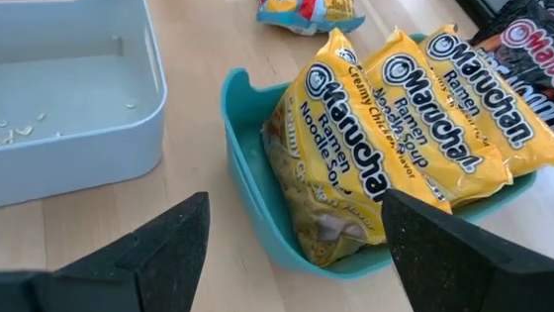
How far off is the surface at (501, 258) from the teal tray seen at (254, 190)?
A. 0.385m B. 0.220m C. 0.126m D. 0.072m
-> C. 0.126m
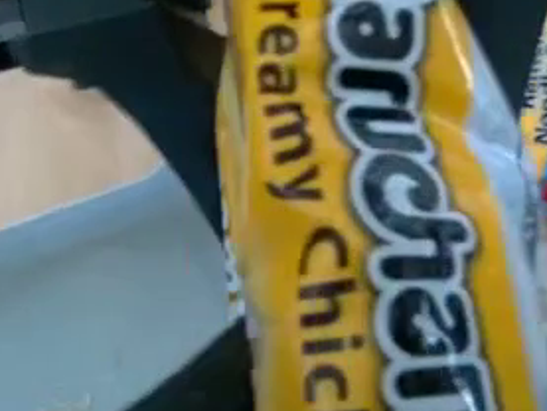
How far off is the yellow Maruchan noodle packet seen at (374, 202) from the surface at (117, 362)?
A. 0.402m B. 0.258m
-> B. 0.258m
